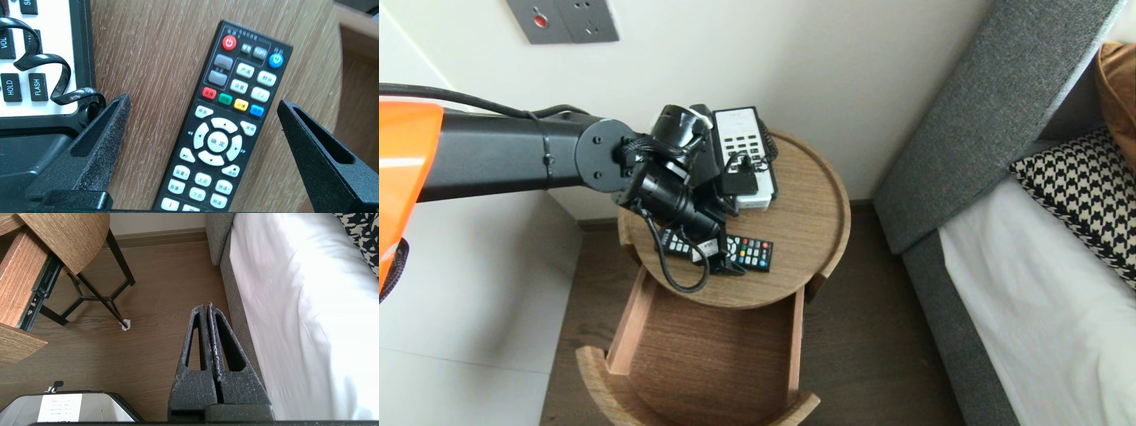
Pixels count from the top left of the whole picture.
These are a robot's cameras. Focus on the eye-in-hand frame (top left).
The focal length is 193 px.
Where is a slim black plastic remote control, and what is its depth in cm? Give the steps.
Location: (225, 118)
Endpoints: (186, 113), (256, 140)
Apparent span = √((256 - 186)² + (140 - 113)²) = 75 px
Real span ≈ 5.3 cm
Distance = focal length · real span / apparent span = 193 · 5.3 / 75 = 13.6 cm
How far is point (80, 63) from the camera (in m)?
0.110
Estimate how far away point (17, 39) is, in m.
0.105
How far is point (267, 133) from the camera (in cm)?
14.5
